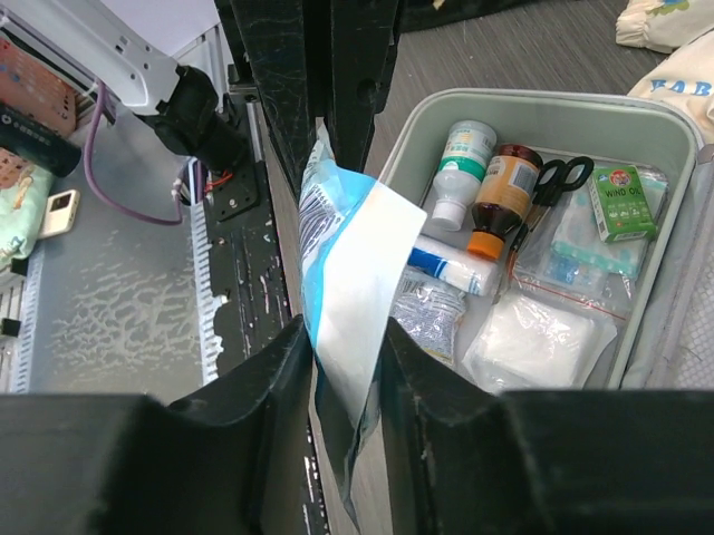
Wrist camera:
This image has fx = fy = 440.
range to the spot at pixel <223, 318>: 530 millimeters
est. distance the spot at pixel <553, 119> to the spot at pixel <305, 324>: 333 millimeters
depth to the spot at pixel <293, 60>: 152 millimeters
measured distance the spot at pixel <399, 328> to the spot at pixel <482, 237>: 274 millimeters
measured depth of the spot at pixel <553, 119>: 363 millimeters
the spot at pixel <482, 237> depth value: 380 millimeters
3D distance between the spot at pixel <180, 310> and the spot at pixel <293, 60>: 477 millimeters
